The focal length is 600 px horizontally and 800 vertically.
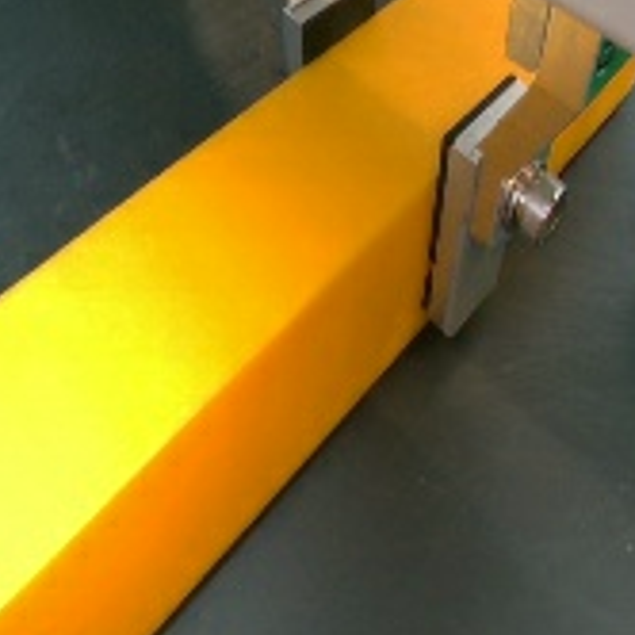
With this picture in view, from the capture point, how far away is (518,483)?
0.405ft

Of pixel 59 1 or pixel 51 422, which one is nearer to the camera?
pixel 51 422

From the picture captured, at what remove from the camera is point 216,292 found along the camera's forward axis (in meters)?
0.101

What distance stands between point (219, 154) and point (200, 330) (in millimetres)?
32

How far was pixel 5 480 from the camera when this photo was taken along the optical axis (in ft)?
0.280

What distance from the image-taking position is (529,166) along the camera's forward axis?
0.105 metres

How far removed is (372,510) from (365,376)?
0.021 m

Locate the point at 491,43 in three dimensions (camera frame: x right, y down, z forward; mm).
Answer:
(39, -46, 134)

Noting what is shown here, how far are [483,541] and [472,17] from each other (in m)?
0.089

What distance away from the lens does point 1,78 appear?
0.470 ft

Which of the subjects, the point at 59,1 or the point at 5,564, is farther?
the point at 59,1

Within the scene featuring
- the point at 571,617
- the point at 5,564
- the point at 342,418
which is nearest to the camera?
the point at 5,564

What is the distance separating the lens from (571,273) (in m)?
0.152

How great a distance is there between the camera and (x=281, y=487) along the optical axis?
4.84 inches

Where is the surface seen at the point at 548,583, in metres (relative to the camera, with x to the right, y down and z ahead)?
(0.045, 0.039, 0.112)

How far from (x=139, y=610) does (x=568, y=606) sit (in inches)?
3.09

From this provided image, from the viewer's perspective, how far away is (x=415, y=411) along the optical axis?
0.441ft

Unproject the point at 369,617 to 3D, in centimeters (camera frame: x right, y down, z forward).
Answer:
(1.0, 4.3, 11.2)

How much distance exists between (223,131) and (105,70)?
0.051 metres

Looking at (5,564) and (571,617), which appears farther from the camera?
(571,617)

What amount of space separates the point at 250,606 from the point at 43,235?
0.083 metres

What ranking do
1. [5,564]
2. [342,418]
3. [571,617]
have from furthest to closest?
[342,418] > [571,617] > [5,564]

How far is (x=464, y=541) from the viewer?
0.118m
